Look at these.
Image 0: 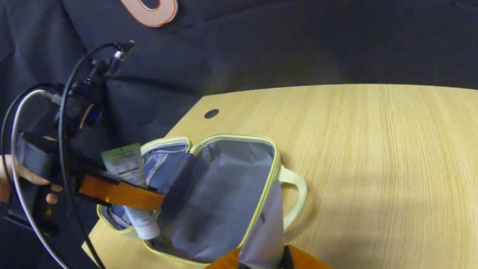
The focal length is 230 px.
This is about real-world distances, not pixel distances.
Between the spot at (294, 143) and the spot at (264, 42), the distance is 33.2 cm.
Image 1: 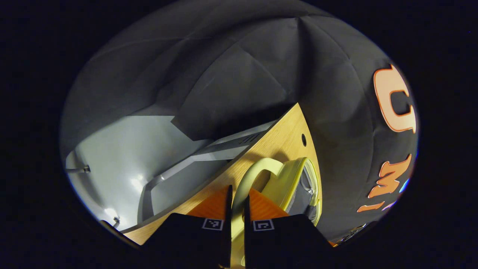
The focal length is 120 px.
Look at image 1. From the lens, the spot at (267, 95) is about 51.4 cm away.
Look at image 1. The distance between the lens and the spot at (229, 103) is 60.0 cm.
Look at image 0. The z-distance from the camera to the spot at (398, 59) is 44.0 cm.
